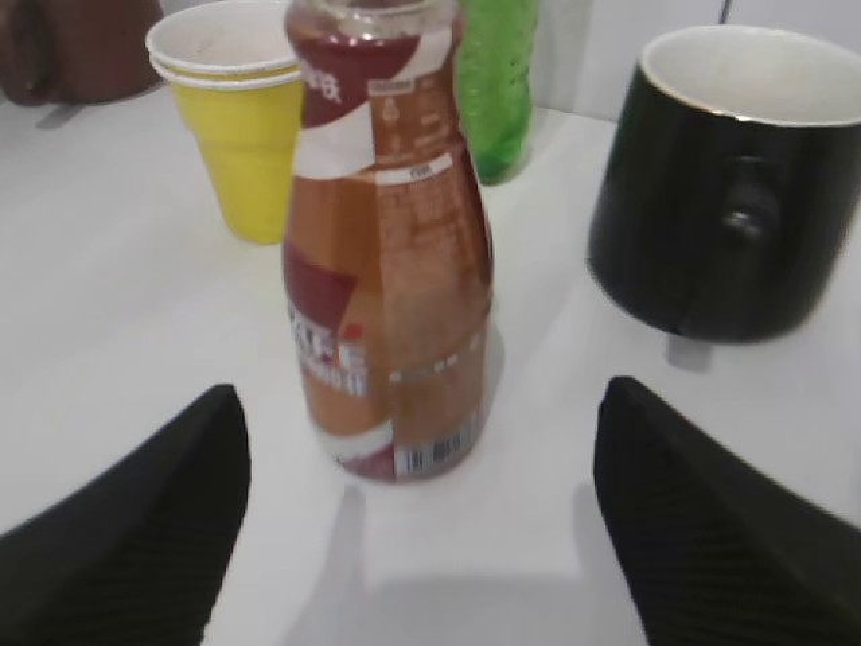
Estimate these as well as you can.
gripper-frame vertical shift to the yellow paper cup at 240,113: Up by 3 cm
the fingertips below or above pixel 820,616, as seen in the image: Above
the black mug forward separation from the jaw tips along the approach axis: 9 cm
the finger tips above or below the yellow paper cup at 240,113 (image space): Below
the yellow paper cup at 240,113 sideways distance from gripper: Left by 7 cm
